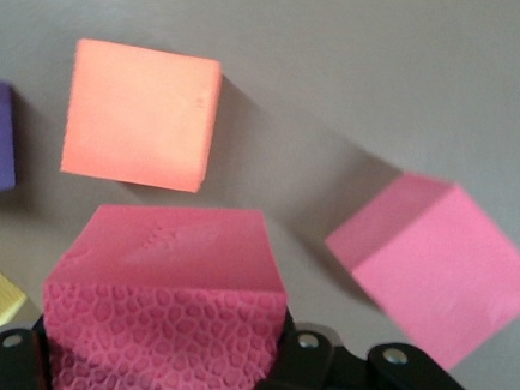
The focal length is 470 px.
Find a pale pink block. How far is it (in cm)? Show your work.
Pixel: (425, 252)
Edge pixels: (387, 312), (488, 217)
Size in pixels = √((488 - 387)² + (312 - 217)²) = 139 px
True size ≈ 5.9 cm
Depth = focal length · true size / size in pixels = 470 · 5.9 / 139 = 19.9 cm
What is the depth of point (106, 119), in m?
0.205
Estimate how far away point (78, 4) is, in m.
0.265
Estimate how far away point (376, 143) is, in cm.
25.6
